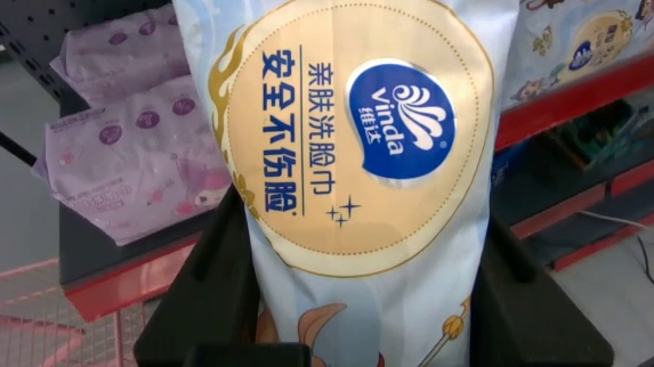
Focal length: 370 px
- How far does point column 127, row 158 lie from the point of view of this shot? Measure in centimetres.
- Measured from the camera, point column 127, row 158 is 28 centimetres away.
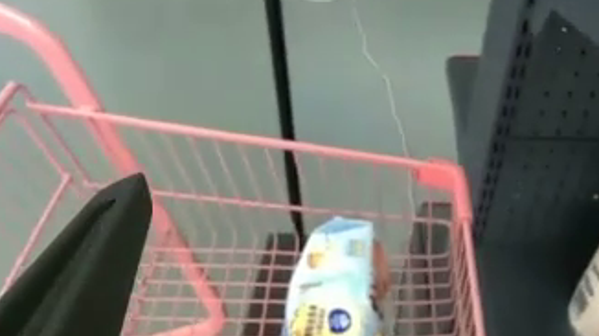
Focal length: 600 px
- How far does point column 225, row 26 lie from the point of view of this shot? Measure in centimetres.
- Measured from the camera, point column 225, row 26 is 212 centimetres away.
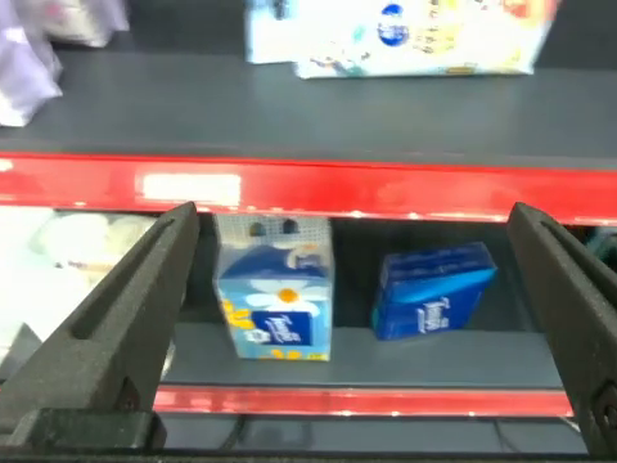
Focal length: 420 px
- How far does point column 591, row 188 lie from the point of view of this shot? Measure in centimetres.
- Measured from the camera, point column 591, row 188 is 29 centimetres away.
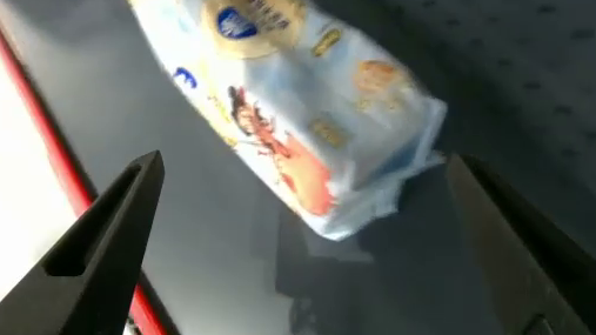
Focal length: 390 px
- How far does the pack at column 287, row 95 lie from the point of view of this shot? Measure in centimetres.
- Measured from the camera, the pack at column 287, row 95 is 19 centimetres away.
